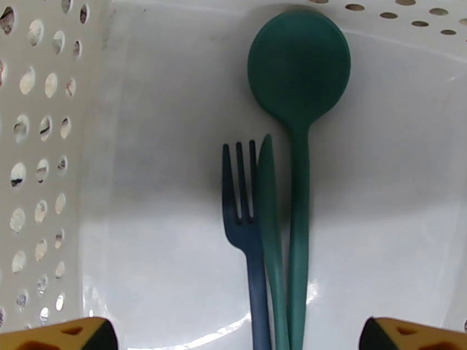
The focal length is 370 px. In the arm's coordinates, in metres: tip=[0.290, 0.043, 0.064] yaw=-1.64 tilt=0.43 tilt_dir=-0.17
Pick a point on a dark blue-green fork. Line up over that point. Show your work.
Dark blue-green fork: pixel (245, 205)
Going straight down, the gripper lands at: (241, 240)
Error right in the image: about 0.002 m
Error up in the image: about 0.015 m
Image right, in the arm's axes = (cos(yaw), sin(yaw)) = (cos(-1.64), sin(-1.64)) = (-0.069, -0.998)
Image up, in the arm's axes = (-sin(yaw), cos(yaw)) = (0.998, -0.069)
Move = error right * image right + error up * image up = 0.002 * (-0.069, -0.998) + 0.015 * (0.998, -0.069) = (0.015, -0.003) m
New position = tip + move = (0.290, 0.043) + (0.015, -0.003) = (0.305, 0.040) m
Distance to move = sqrt(0.015^2 + (-0.003)^2) = 0.015 m
Lined up before moving (within 0.02 m)? 0.015 < 0.02, so yes
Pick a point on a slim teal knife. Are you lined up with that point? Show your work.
Slim teal knife: pixel (270, 205)
Going straight down, the gripper lands at: (241, 240)
Error right in the image: about 0.012 m
Error up in the image: about 0.015 m
Image right, in the arm's axes = (cos(yaw), sin(yaw)) = (cos(-1.64), sin(-1.64)) = (-0.069, -0.998)
Image up, in the arm's axes = (-sin(yaw), cos(yaw)) = (0.998, -0.069)
Move = error right * image right + error up * image up = 0.012 * (-0.069, -0.998) + 0.015 * (0.998, -0.069) = (0.014, -0.013) m
New position = tip + move = (0.290, 0.043) + (0.014, -0.013) = (0.304, 0.030) m
Distance to move = sqrt(0.014^2 + (-0.013)^2) = 0.019 m
Lined up (within 0.02 m)? 0.019 < 0.02, so yes
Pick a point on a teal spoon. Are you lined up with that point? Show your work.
Teal spoon: pixel (299, 74)
Going straight down, the gripper lands at: (241, 240)
Error right in the image: about 0.022 m
Error up in the image: about 0.067 m
Image right, in the arm's axes = (cos(yaw), sin(yaw)) = (cos(-1.64), sin(-1.64)) = (-0.069, -0.998)
Image up, in the arm's axes = (-sin(yaw), cos(yaw)) = (0.998, -0.069)
Move = error right * image right + error up * image up = 0.022 * (-0.069, -0.998) + 0.067 * (0.998, -0.069) = (0.065, -0.027) m
New position = tip + move = (0.290, 0.043) + (0.065, -0.027) = (0.355, 0.016) m
Distance to move = sqrt(0.065^2 + (-0.027)^2) = 0.070 m
Lined up (within 0.02 m)? 0.070 >= 0.02, so no
